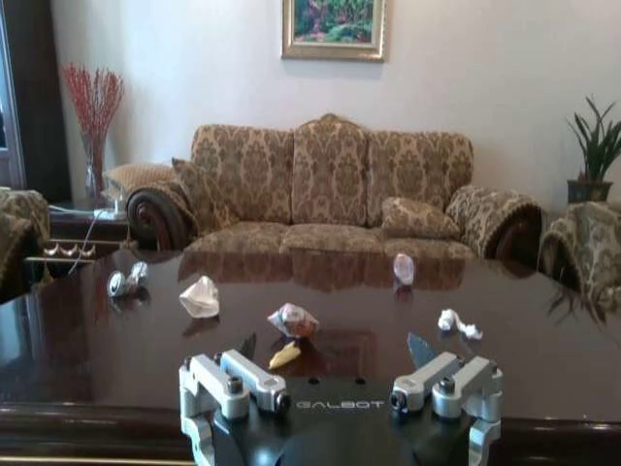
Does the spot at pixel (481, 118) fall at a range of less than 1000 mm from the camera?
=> no
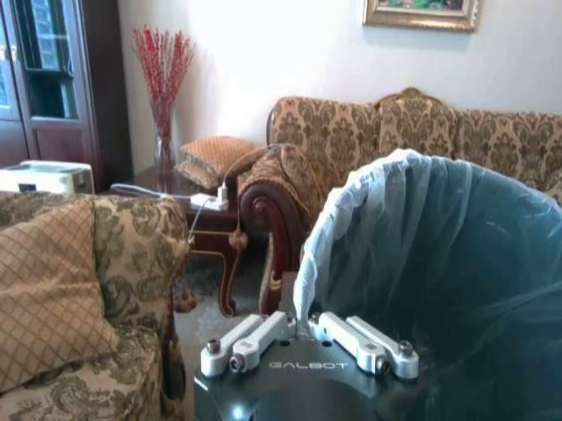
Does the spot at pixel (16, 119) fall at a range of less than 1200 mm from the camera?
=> no
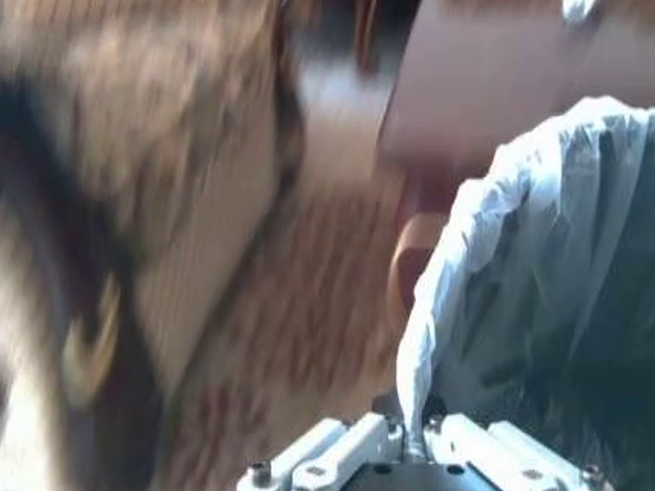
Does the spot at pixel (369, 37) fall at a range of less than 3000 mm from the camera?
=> yes
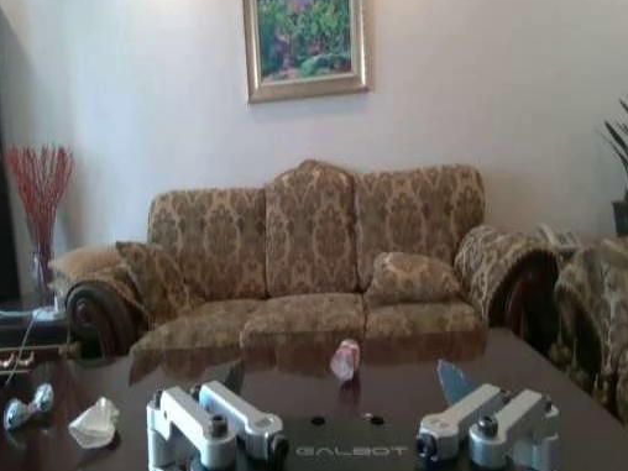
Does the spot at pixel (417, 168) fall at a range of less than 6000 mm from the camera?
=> yes
